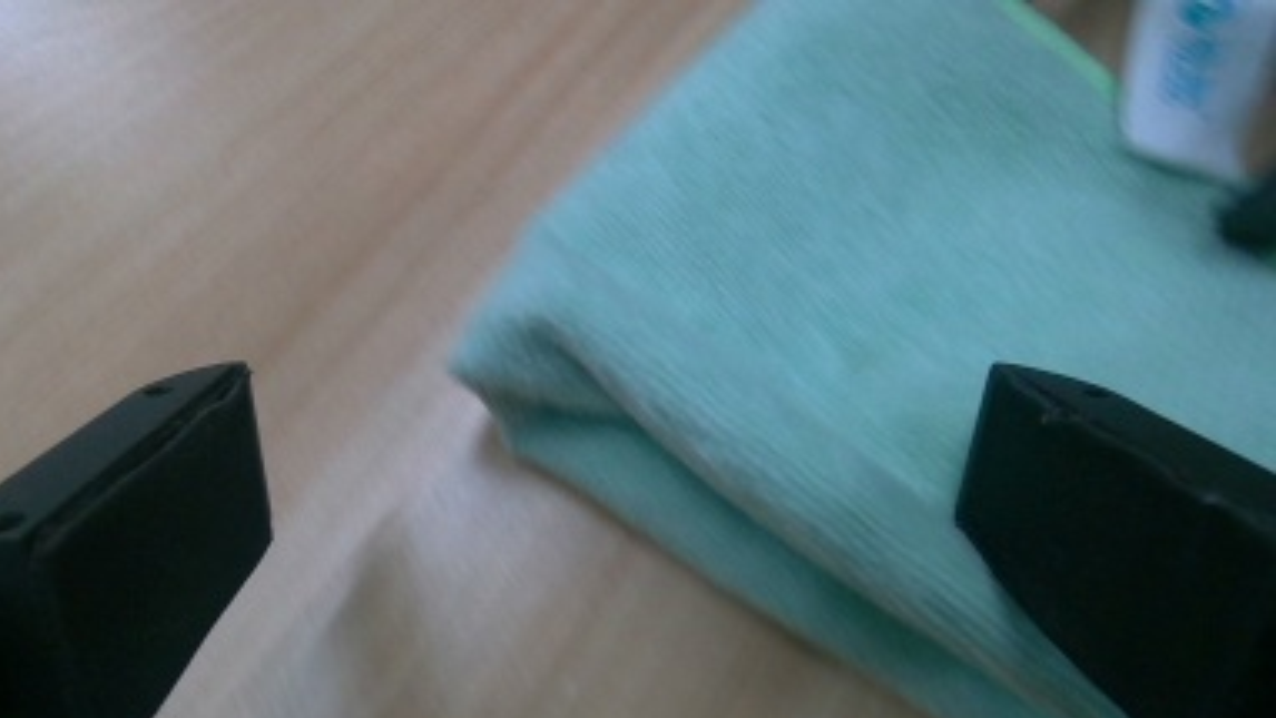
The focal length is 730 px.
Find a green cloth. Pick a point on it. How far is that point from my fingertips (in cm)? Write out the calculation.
Where the fingertips would meet: pixel (632, 414), depth ~ 11.2 cm
Green cloth: pixel (870, 222), depth ~ 11.6 cm
Forward = object depth - fingertip depth = 11.6 - 11.2 = 0.4 cm
Right of the fingertips ~ 3.9 cm
Down from the fingertips ~ -3.1 cm
Total distance = sqrt(forward**2 + right**2 + down**2) = sqrt(0.4**2 + 3.9**2 + (-3.1)**2) = 5.0 cm
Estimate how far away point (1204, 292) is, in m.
0.109
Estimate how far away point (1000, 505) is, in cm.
8.2
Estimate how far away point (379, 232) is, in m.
0.147
